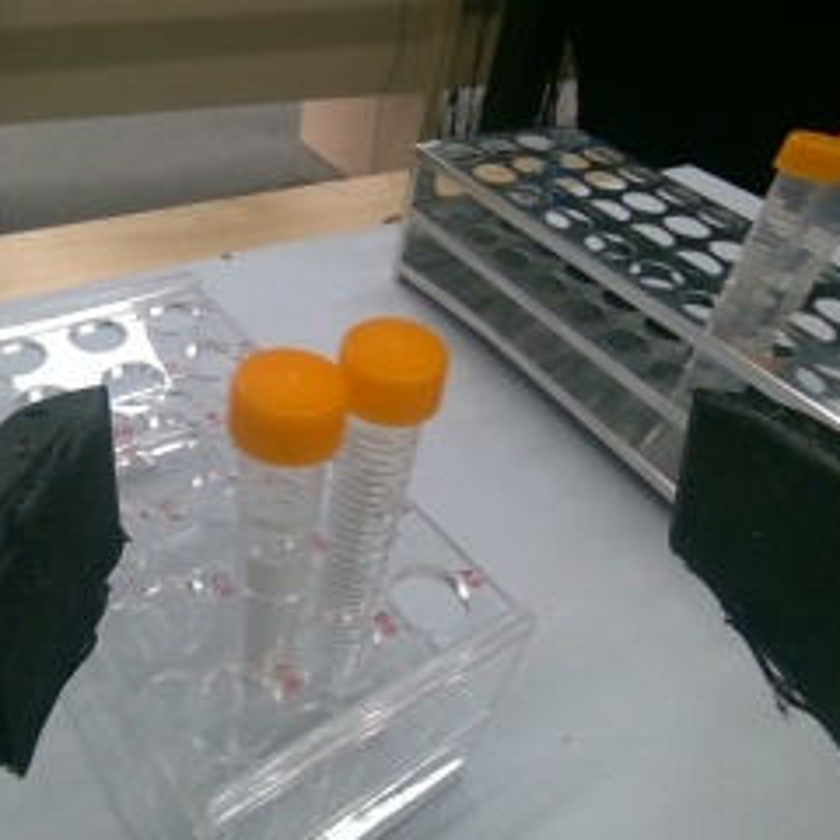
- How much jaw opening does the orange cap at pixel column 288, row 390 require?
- 2.0 centimetres.
